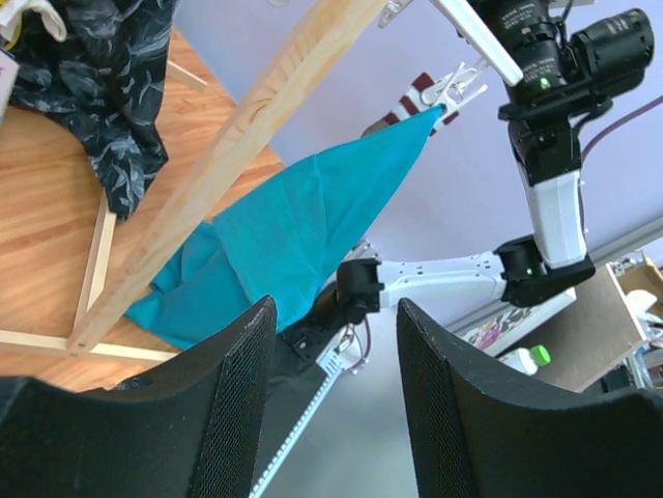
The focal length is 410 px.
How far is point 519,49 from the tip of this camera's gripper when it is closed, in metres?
0.351

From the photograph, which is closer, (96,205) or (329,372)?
(96,205)

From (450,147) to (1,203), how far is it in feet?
2.341

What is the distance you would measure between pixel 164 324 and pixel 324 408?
0.276m

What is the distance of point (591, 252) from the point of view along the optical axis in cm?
77.0

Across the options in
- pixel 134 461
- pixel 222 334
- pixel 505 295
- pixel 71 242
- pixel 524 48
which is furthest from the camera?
pixel 505 295

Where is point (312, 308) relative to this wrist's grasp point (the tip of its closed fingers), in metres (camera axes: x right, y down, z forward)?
(-0.043, 0.075, 0.537)

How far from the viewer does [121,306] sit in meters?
0.352

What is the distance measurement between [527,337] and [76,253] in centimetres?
100.8

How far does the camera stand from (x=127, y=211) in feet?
1.681

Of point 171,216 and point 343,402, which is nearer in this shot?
point 171,216

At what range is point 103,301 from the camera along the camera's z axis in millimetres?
346

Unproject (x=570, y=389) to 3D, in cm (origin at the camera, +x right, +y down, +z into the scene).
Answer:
(51.2, 30.4, 88.4)

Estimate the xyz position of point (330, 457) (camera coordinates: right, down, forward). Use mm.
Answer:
(-11, 294, 577)

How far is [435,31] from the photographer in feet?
2.413

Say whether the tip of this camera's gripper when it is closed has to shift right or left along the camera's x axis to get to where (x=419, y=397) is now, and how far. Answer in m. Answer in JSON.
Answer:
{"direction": "right", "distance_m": 0.022}

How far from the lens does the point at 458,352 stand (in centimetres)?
9.3

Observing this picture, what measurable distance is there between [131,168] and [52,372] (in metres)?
0.269

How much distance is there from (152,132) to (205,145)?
0.604ft

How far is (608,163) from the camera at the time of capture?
69.5 cm

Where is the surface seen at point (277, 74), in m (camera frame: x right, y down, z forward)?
(-0.031, -0.089, 0.201)

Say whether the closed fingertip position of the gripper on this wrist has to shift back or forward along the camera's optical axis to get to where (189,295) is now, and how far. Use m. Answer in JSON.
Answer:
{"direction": "forward", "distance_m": 0.317}

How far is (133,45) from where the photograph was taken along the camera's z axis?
18.92 inches

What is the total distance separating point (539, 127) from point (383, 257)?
1.924ft

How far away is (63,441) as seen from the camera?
0.039 m

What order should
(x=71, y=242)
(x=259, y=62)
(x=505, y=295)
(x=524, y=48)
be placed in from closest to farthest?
(x=524, y=48), (x=71, y=242), (x=505, y=295), (x=259, y=62)

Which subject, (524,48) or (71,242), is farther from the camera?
(71,242)
